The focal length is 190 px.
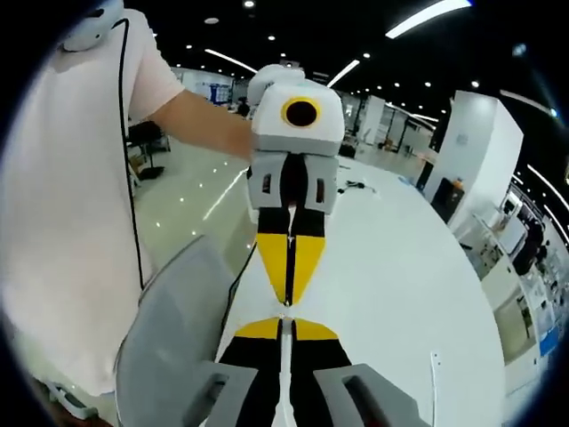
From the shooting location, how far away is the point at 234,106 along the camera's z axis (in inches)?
194.78

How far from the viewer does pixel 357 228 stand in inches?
29.16

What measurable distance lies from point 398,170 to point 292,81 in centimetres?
570.7

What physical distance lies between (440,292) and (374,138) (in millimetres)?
6411

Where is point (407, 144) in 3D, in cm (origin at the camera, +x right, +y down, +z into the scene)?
(414.5, -286.6, 491.9)

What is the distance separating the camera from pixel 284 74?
0.404 ft

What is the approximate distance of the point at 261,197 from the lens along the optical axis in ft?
0.469

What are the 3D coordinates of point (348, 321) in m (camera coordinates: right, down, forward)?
(0.163, 0.237, 0.421)

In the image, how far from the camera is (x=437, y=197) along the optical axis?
2.077 meters

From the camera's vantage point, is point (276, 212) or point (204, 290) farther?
point (204, 290)

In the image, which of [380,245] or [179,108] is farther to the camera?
[380,245]

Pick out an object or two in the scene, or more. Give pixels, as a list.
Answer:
- strip (434,383)

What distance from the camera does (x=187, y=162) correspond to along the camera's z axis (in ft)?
10.862

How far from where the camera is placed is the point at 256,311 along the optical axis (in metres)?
0.413

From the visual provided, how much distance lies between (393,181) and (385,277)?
1.135 metres

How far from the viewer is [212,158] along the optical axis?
3.542 m

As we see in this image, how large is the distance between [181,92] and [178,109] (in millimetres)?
41

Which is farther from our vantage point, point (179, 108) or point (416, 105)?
point (416, 105)
